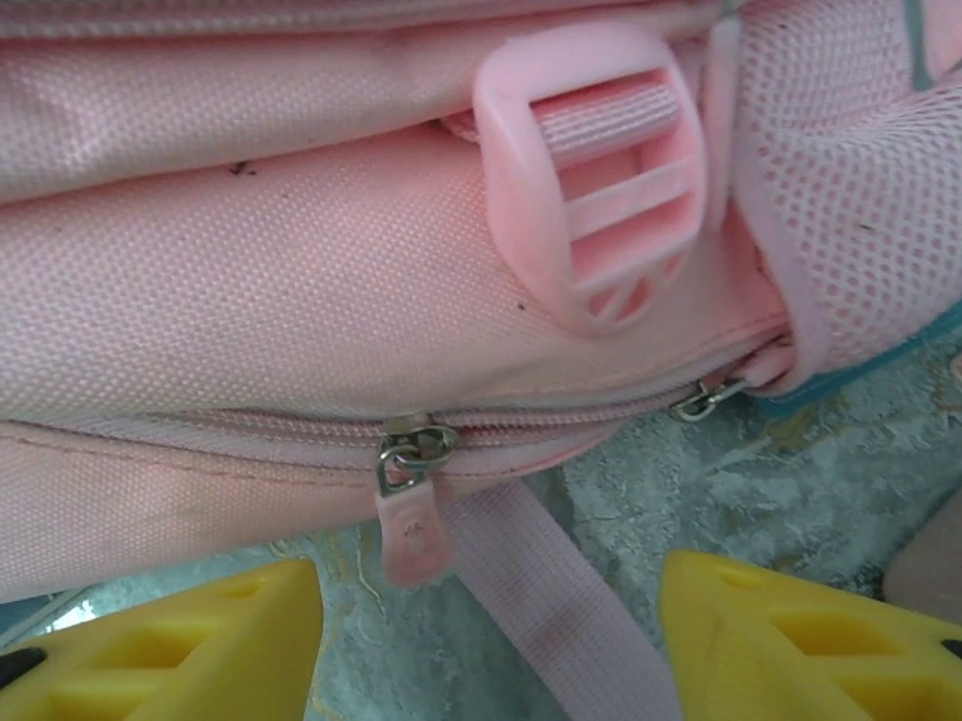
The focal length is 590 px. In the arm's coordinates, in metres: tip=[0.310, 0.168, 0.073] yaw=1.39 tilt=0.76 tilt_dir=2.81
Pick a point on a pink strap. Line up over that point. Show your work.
Pink strap: pixel (526, 603)
Going straight down, the gripper lands at: (458, 567)
Offset right in the image ≈ 0.018 m
Offset up in the image ≈ -0.008 m
Image right, in the arm's axes = (cos(yaw), sin(yaw)) = (cos(1.39), sin(1.39)) = (0.180, 0.984)
Image up, in the arm's axes = (-sin(yaw), cos(yaw)) = (-0.984, 0.180)
Move = offset right × image right + offset up × image up = 0.018 × (0.180, 0.984) + (-0.008) × (-0.984, 0.180) = (0.011, 0.016) m
New position = tip + move = (0.310, 0.168) + (0.011, 0.016) = (0.321, 0.184) m
Distance to move = √(0.011² + 0.016²) = 0.019 m
Lined up to begin with (within 0.02 m)? 0.019 < 0.02, so yes
